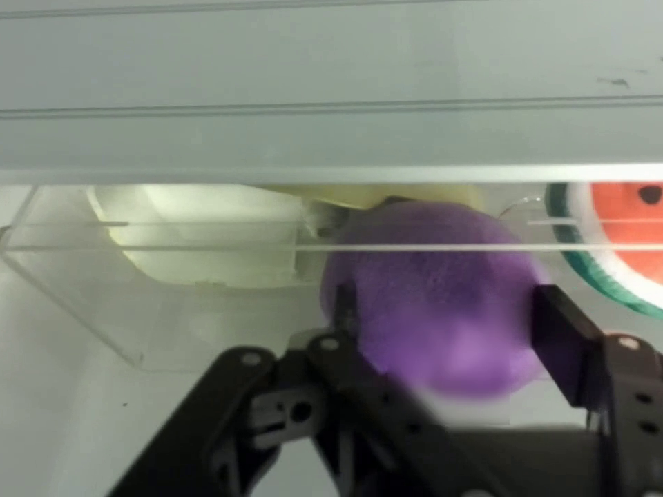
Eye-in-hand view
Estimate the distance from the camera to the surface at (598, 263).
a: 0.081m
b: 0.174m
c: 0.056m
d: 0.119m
b

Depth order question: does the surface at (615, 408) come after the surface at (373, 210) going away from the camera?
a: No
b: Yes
a

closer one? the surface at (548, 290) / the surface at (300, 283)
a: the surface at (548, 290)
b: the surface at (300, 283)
a

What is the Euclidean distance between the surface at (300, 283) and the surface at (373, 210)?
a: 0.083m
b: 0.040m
a

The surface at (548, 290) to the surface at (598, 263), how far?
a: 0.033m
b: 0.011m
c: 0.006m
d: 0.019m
a

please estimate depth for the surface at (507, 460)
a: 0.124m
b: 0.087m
b

